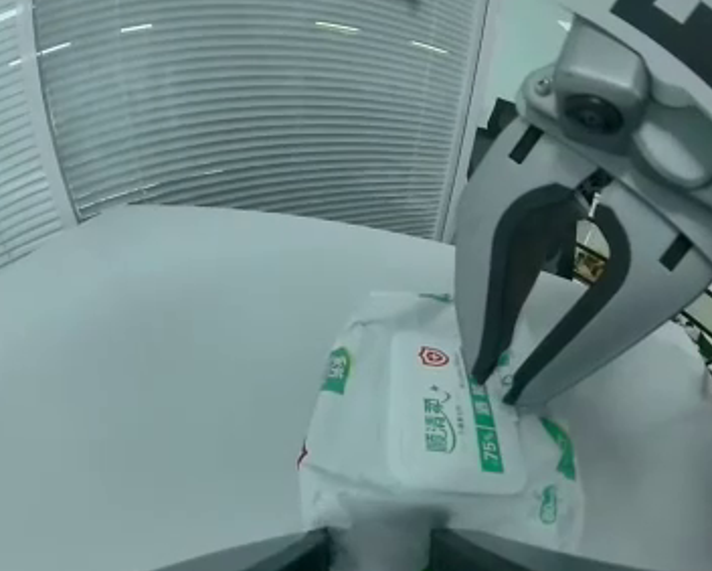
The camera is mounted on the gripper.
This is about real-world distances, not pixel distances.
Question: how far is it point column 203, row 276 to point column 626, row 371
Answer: approximately 15.3 inches

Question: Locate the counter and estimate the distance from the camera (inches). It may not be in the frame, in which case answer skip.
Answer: column 98, row 383, 6.6 inches

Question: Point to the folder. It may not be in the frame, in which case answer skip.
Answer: skip

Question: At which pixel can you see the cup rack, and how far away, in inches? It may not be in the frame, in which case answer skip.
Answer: skip

